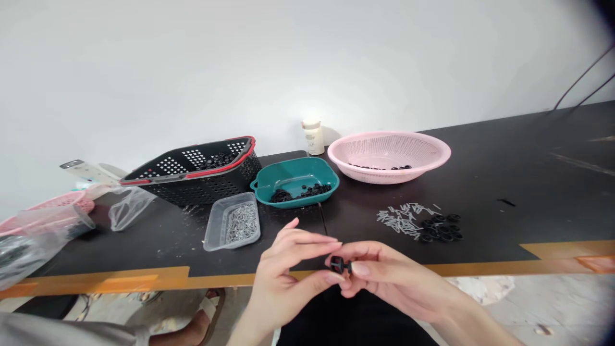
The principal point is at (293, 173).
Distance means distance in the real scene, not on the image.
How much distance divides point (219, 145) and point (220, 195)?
24.8 centimetres

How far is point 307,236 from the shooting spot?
0.169m

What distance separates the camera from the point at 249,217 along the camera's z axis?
407mm

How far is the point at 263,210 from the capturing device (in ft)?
1.406

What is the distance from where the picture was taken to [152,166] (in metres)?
0.505

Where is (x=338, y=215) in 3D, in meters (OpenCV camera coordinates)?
(0.143, 0.176, 0.481)

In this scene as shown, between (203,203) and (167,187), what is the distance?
0.406 feet

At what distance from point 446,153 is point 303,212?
387mm

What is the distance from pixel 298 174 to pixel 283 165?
63 mm

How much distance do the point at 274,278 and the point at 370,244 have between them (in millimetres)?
117

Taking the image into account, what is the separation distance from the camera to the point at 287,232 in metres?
0.181

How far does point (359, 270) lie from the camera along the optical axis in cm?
13.5

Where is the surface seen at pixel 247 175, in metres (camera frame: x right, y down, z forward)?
(-0.131, 0.011, 0.445)

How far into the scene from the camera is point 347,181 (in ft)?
1.575

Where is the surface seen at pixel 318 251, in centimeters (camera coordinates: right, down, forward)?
(2.5, 10.0, 14.8)

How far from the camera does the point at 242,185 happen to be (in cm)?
43.5

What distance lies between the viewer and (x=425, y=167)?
0.322m
